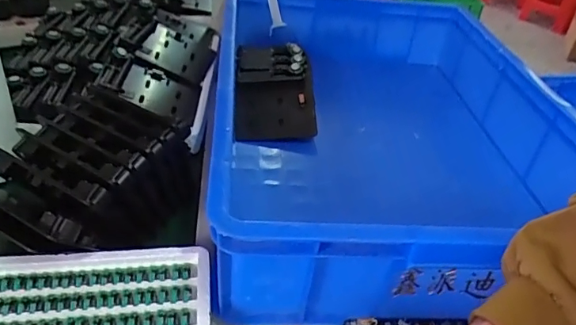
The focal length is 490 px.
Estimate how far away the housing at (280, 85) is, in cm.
71.1
